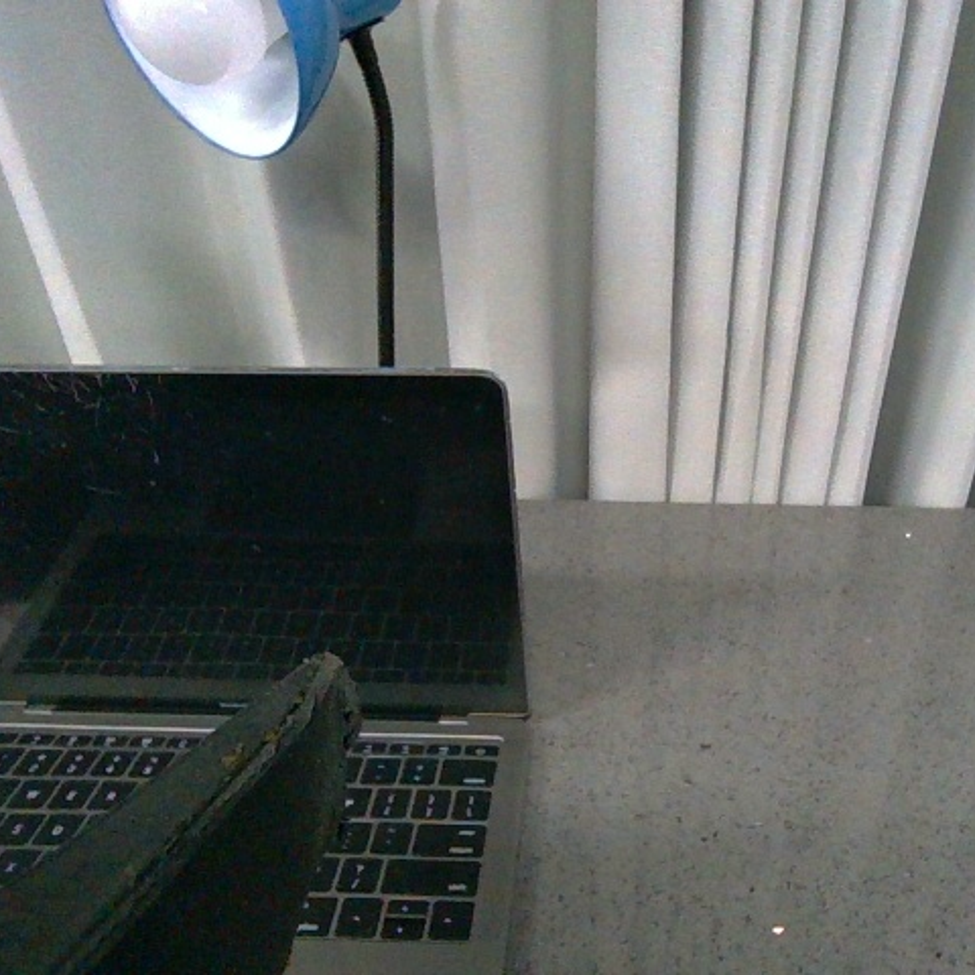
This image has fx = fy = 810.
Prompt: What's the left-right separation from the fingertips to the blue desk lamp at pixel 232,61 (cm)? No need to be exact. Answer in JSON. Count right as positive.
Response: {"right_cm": -17}

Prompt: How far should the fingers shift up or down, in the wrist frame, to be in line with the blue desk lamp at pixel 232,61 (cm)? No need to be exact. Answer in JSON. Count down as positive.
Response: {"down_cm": -6}

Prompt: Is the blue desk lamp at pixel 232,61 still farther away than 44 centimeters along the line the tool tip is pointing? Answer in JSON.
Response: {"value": false}

